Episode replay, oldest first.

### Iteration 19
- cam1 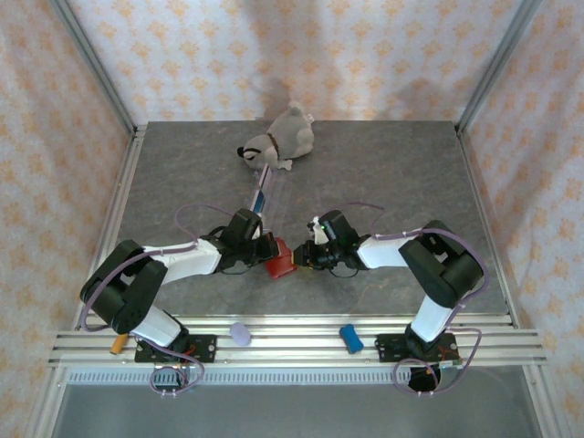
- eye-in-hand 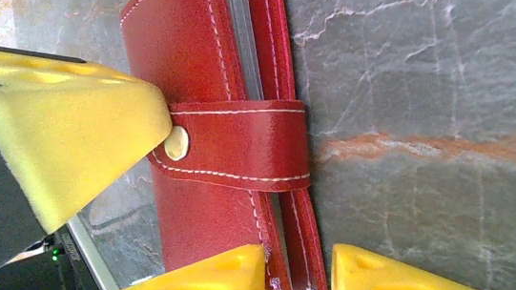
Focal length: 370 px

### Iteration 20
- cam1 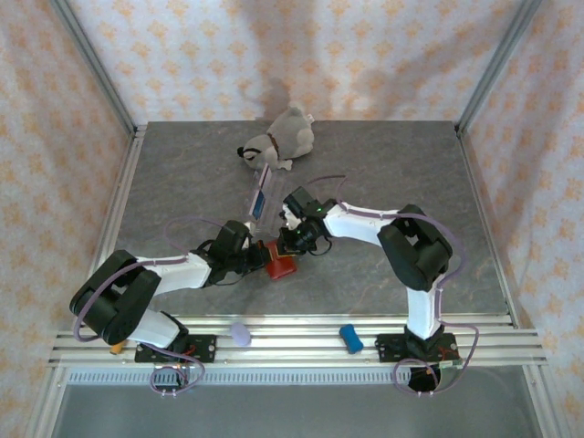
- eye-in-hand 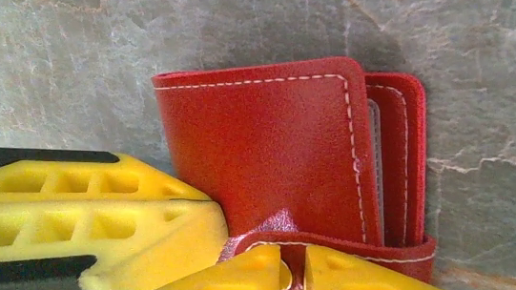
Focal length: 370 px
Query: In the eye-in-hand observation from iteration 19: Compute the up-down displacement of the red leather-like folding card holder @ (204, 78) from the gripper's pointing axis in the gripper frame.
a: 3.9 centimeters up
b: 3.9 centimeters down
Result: a: 3.9 centimeters up
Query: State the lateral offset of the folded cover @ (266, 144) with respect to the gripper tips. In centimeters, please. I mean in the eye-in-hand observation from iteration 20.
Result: 0.8 centimeters to the left.
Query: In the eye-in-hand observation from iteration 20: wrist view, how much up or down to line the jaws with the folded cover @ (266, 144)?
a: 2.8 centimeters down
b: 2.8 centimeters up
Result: b: 2.8 centimeters up
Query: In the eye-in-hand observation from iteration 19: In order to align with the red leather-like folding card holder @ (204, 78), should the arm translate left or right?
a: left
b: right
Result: a: left
